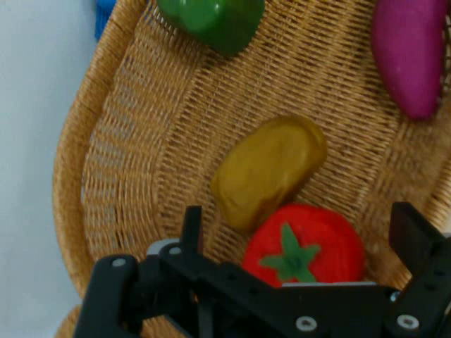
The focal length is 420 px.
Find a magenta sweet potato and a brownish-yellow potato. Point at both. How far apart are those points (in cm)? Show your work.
Magenta sweet potato: pixel (411, 53), depth ≈ 28.0 cm
Brownish-yellow potato: pixel (268, 170), depth ≈ 27.8 cm
Difference in the image plane ≈ 11.9 cm
Depth difference = 28.0 - 27.8 = 0.2 cm
Distance = √(difference in the image plane² + depth difference²) = √(11.9² + 0.2²) = 11.9 cm
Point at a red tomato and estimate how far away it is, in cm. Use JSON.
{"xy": [306, 243], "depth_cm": 24.7}
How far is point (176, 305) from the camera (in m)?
0.137
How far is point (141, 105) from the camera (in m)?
0.349
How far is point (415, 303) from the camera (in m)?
0.103
